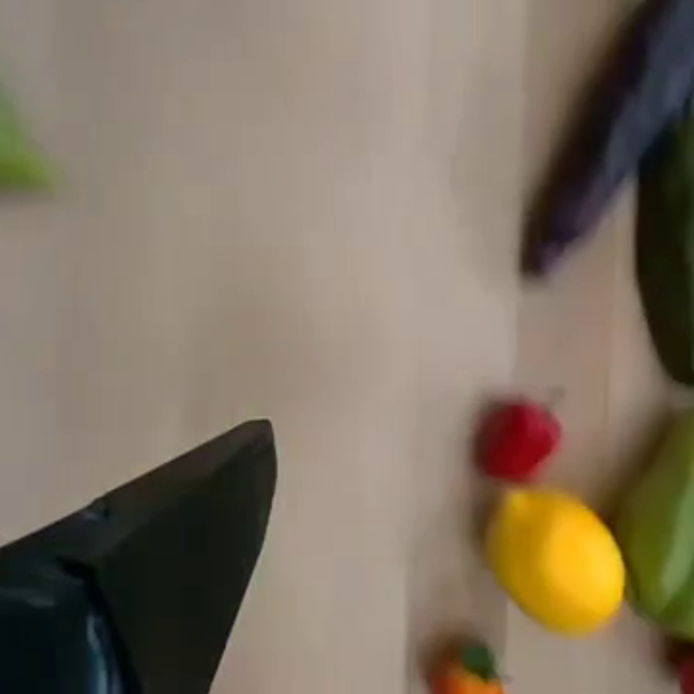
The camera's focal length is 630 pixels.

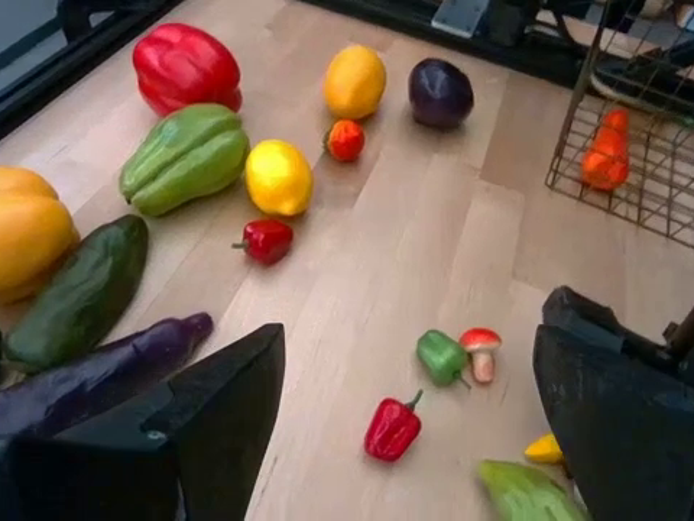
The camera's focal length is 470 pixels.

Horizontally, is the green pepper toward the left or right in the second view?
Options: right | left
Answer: left
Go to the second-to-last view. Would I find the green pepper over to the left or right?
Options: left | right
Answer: right
